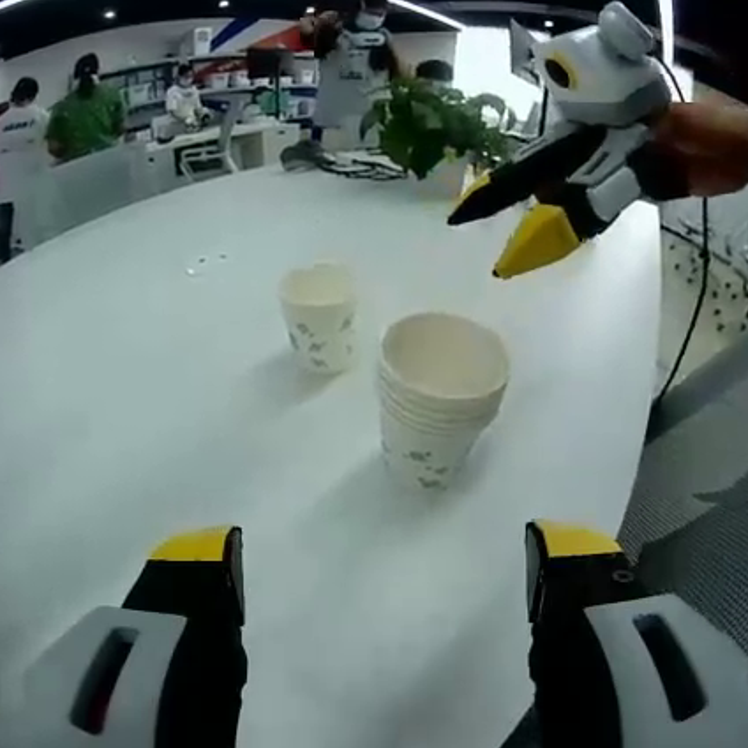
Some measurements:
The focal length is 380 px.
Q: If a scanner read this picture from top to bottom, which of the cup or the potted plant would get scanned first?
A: The potted plant
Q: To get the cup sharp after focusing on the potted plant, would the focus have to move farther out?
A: No
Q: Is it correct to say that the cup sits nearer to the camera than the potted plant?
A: Yes
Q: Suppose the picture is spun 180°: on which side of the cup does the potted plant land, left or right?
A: Left
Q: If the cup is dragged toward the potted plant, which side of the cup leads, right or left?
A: Right
